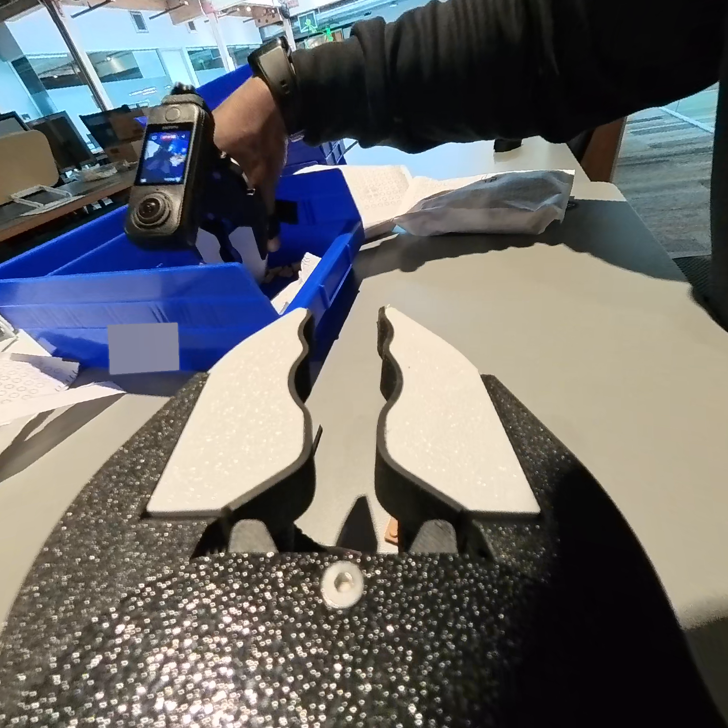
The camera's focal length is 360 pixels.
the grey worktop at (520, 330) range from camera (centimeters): 27.3
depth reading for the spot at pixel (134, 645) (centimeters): 4.4
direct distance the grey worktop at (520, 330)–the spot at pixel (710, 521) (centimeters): 14.6
